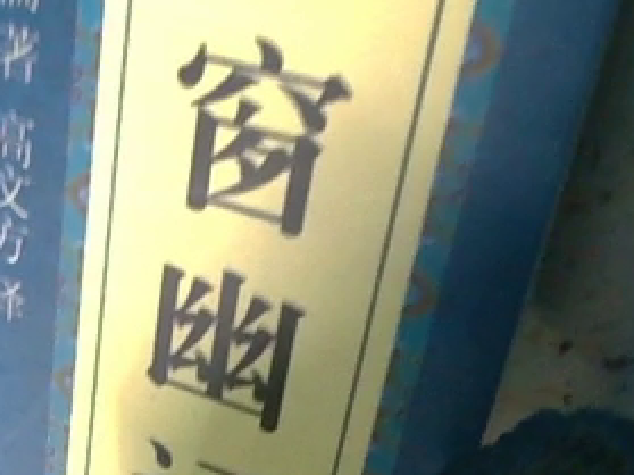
Question: How long would a straight line from point column 23, row 385 to the yellow label located at column 282, row 182 be?
Answer: About 3.6 centimetres.

Question: Check whether the distance from the camera to the yellow label located at column 282, row 182 exceeds 3 centimetres.
Answer: Yes.

Question: For this image, determine the depth of point column 496, row 173.
Answer: About 6.8 centimetres.

Question: Determine the distance from point column 148, row 92 to point column 307, row 196.
Answer: About 1.6 centimetres.

Question: Judge whether point column 148, row 92 lies more than 6 centimetres away from the camera.
Answer: Yes.

Question: What is the depth value of point column 23, row 385?
Answer: About 8.8 centimetres.

